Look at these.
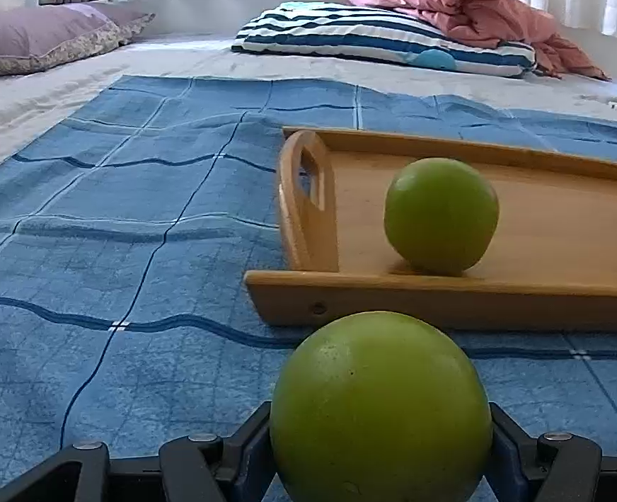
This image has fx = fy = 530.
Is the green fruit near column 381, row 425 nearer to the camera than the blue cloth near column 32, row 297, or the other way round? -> The green fruit is closer.
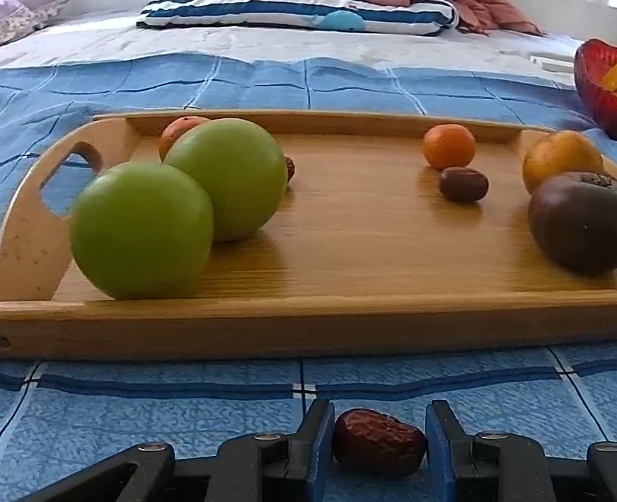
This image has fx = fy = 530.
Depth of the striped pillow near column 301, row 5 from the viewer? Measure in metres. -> Estimated at 1.047 meters.
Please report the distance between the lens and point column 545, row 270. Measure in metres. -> About 0.254 meters from the camera.
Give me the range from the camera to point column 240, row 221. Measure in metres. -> I'd estimate 0.245 meters.
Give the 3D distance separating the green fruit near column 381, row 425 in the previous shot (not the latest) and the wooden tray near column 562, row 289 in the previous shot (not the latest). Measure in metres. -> They're about 0.160 meters apart.
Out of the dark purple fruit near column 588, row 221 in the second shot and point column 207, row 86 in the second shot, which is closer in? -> That's the dark purple fruit near column 588, row 221 in the second shot.
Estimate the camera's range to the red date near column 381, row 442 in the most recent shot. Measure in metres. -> The red date near column 381, row 442 in the most recent shot sits about 0.138 meters away.
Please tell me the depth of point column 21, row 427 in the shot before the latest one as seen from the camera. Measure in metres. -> Somewhere near 0.167 meters.
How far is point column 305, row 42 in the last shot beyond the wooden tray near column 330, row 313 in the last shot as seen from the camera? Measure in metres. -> Roughly 0.702 meters.
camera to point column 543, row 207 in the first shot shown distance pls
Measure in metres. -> Maybe 0.369 meters.
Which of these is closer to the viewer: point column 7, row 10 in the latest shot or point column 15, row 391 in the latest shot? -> Point column 15, row 391 in the latest shot is in front.
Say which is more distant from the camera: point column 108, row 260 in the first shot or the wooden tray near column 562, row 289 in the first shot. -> Point column 108, row 260 in the first shot is deeper.
